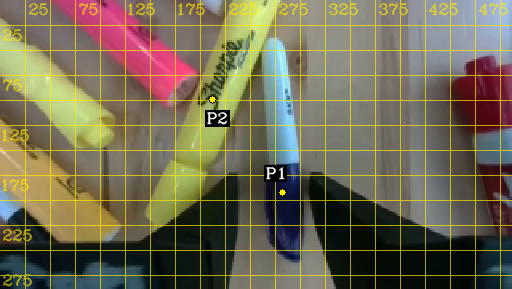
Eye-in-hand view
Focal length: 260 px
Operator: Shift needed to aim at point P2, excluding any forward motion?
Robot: 1.0 inches to the left, 1.5 inches up
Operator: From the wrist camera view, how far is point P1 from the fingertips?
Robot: 0.5 inches
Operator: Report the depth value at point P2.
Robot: 3.6 inches
